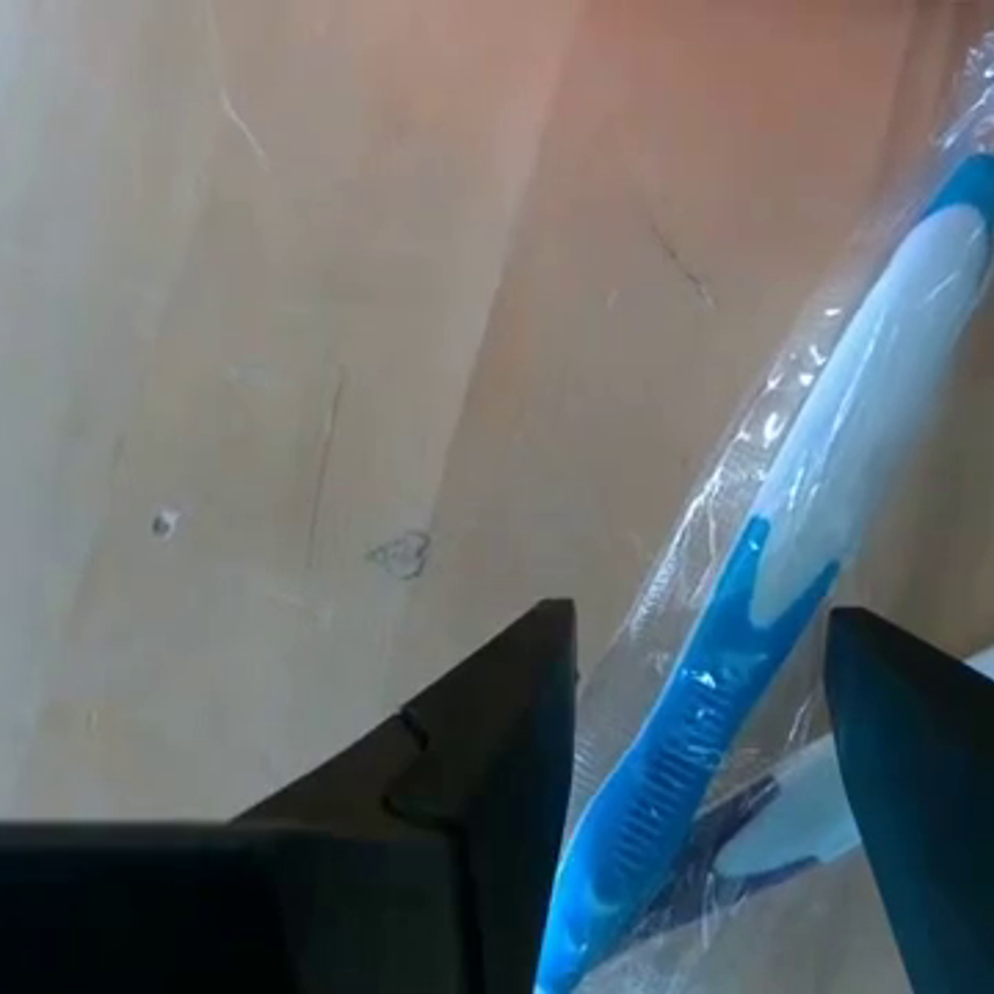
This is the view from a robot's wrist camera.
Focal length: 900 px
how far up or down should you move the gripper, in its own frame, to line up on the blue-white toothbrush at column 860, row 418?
up by 26 millimetres
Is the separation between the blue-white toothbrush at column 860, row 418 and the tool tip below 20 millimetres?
no
